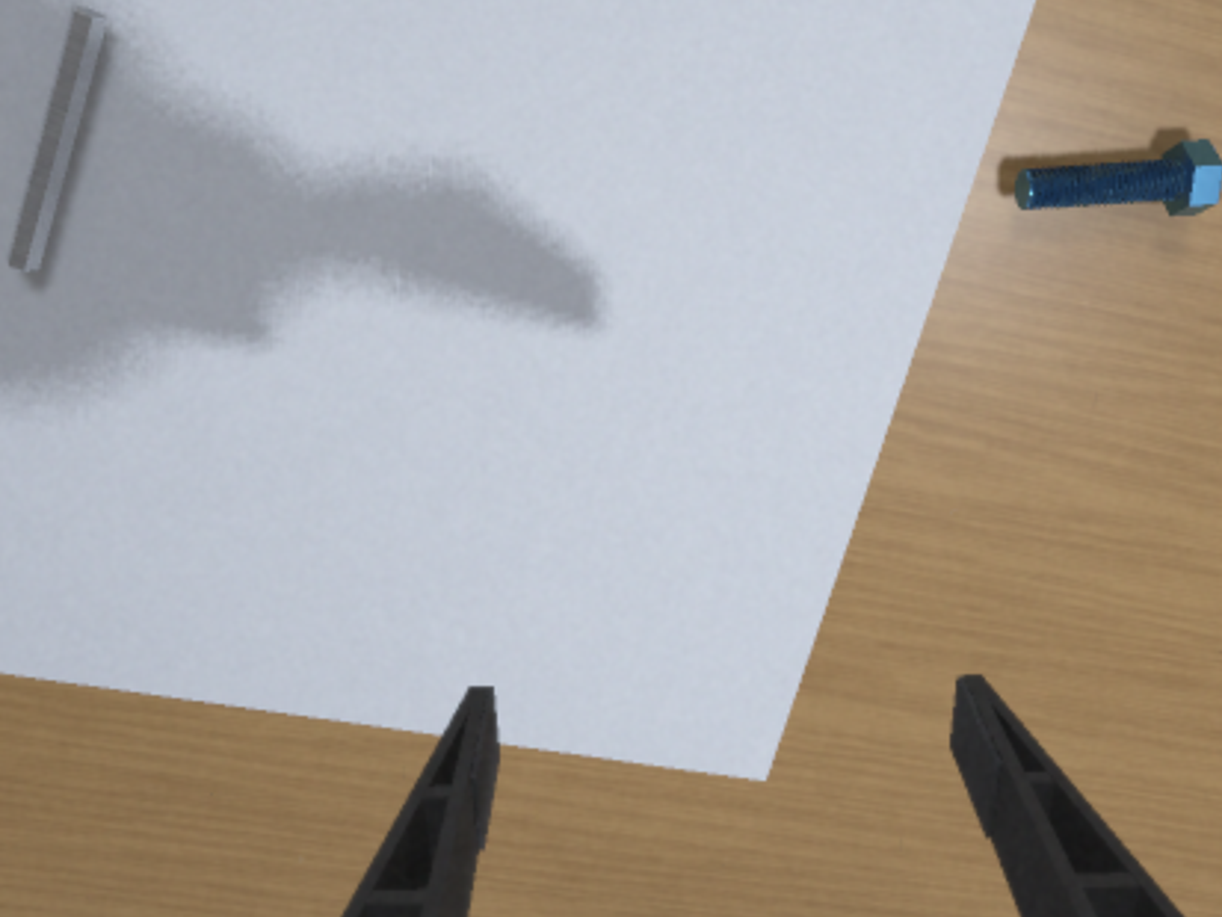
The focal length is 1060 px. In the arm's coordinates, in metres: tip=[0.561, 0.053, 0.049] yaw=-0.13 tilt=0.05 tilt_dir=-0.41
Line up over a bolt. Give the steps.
Bolt: pixel (1125, 181)
Spot straight below the gripper: (663, 376)
Gap right in the picture ~ 0.108 m
Gap up in the picture ~ 0.048 m
Picture right, in the arm's axes = (cos(yaw), sin(yaw)) = (cos(-0.13), sin(-0.13)) = (0.992, -0.130)
Picture up, in the arm's axes = (-sin(yaw), cos(yaw)) = (0.130, 0.992)
Move = gap right * picture right + gap up * picture up = 0.108 * (0.992, -0.130) + 0.048 * (0.130, 0.992) = (0.113, 0.034) m
New position = tip + move = (0.561, 0.053) + (0.113, 0.034) = (0.674, 0.087) m
Distance to move = sqrt(0.113**2 + 0.034**2) = 0.118 m
Already lined up (within 0.02 m)? 0.118 >= 0.02, so no
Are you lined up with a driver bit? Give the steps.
Driver bit: pixel (57, 137)
Spot straight below the gripper: (663, 376)
Gap right in the picture ~ -0.134 m
Gap up in the picture ~ 0.065 m
Picture right, in the arm's axes = (cos(yaw), sin(yaw)) = (cos(-0.13), sin(-0.13)) = (0.992, -0.130)
Picture up, in the arm's axes = (-sin(yaw), cos(yaw)) = (0.130, 0.992)
Move = gap right * picture right + gap up * picture up = -0.134 * (0.992, -0.130) + 0.065 * (0.130, 0.992) = (-0.124, 0.082) m
New position = tip + move = (0.561, 0.053) + (-0.124, 0.082) = (0.437, 0.135) m
Distance to move = sqrt((-0.124)**2 + 0.082**2) = 0.149 m
Lined up (within 0.02 m)? 0.149 >= 0.02, so no
